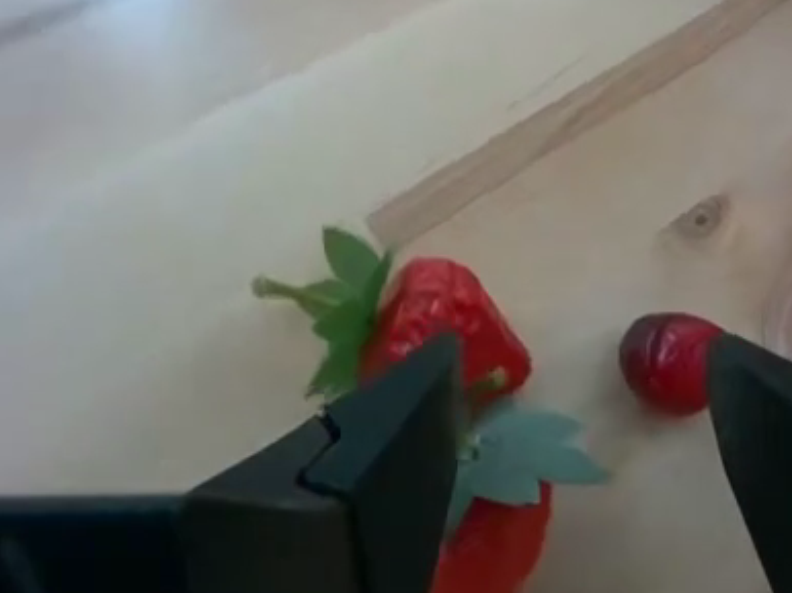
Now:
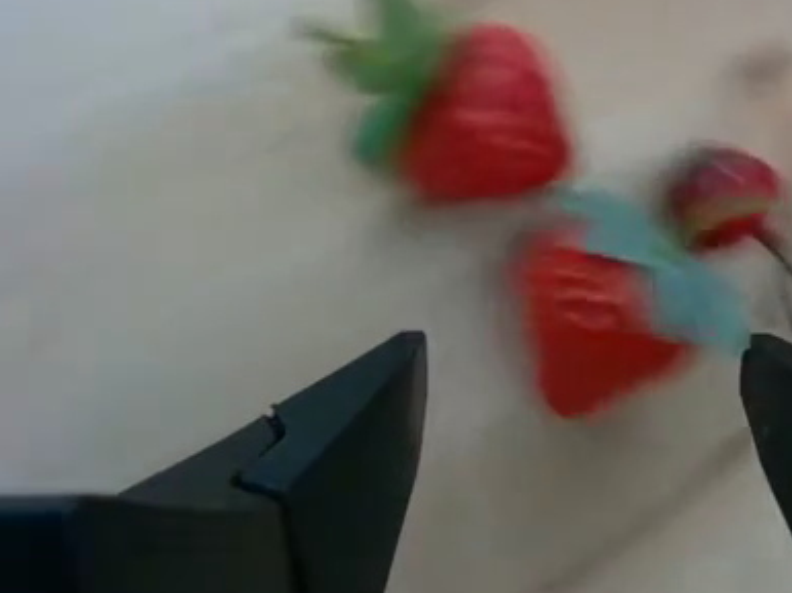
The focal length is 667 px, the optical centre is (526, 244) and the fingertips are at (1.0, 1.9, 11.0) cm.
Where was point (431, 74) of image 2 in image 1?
[375, 307]
